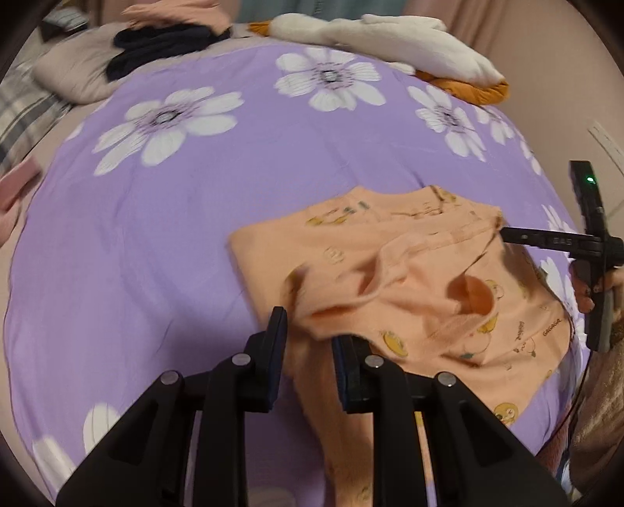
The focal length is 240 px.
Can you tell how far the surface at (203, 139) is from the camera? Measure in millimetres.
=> 246 mm, roughly.
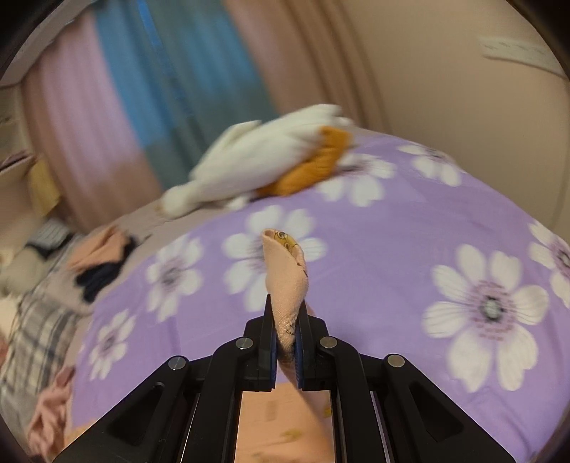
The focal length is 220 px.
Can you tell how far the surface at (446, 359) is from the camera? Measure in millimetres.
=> 212 mm, roughly.
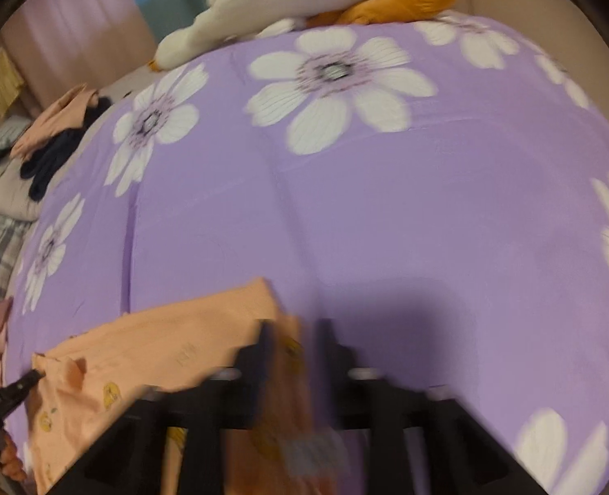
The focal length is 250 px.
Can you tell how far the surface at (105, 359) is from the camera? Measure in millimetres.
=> 142 mm, roughly.
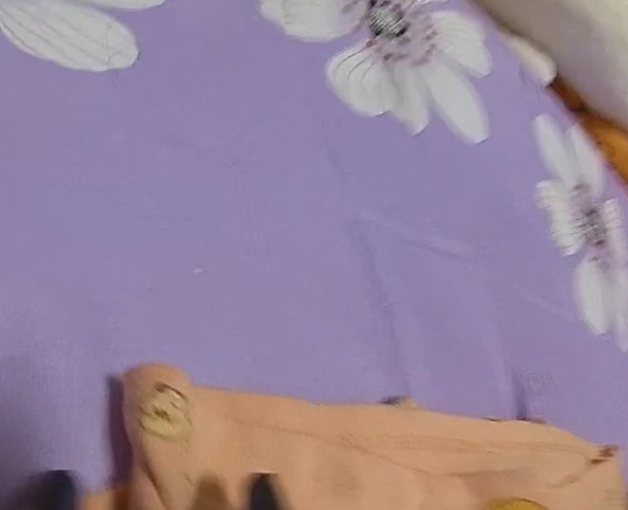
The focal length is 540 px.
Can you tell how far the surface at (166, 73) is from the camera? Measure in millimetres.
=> 237 mm, roughly.
